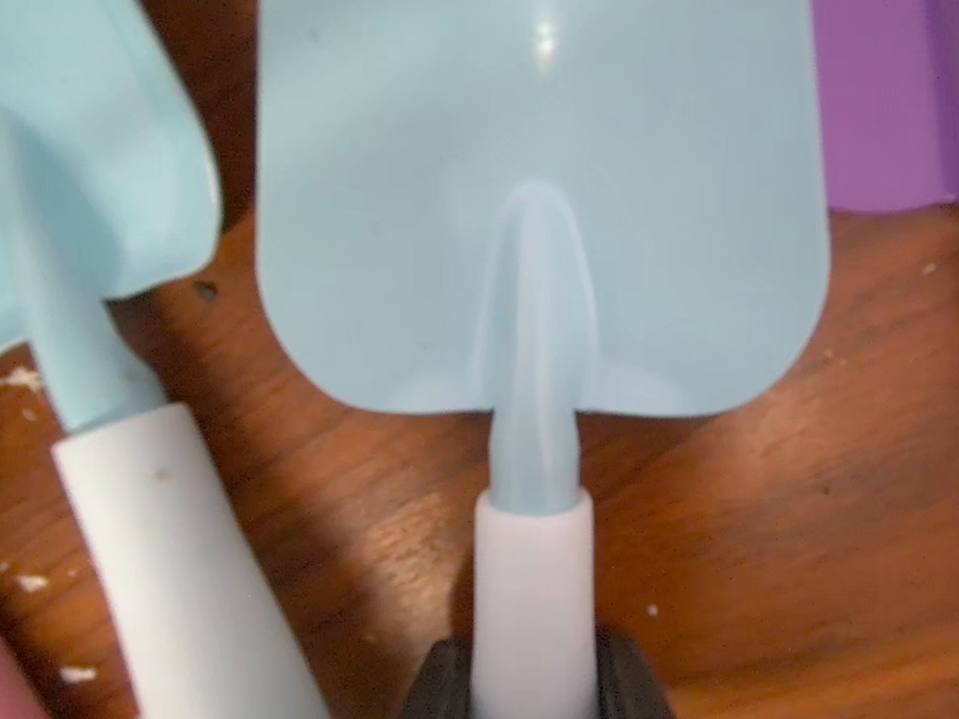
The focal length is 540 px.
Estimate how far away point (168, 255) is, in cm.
8.3
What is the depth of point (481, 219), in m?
0.077
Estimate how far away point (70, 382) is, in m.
0.077
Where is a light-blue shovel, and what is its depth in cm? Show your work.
Pixel: (541, 172)
Endpoints: (296, 362), (791, 362)
Size in the image = 791 - 296 = 495 px
Physical size: about 7.4 cm
Distance = focal length * physical size / size in the image = 540 * 7.4 / 495 = 8.1 cm
